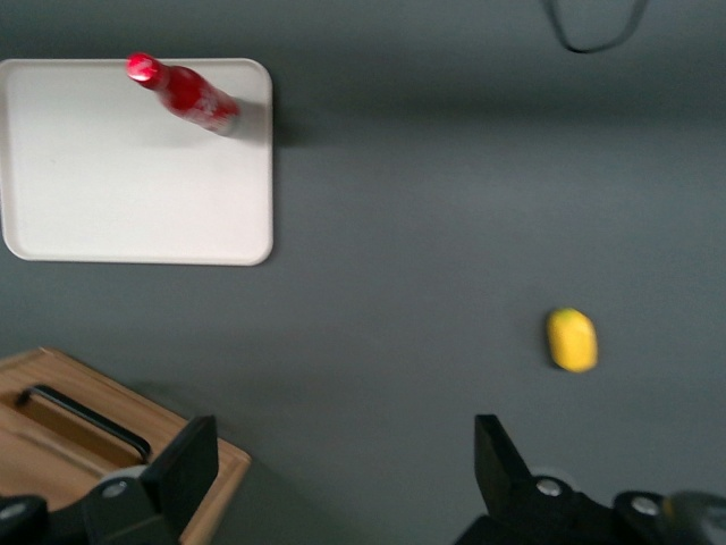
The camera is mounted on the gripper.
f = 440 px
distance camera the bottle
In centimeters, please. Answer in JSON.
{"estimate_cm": 44.6}
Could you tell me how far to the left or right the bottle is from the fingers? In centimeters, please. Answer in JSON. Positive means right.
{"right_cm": -17.7}
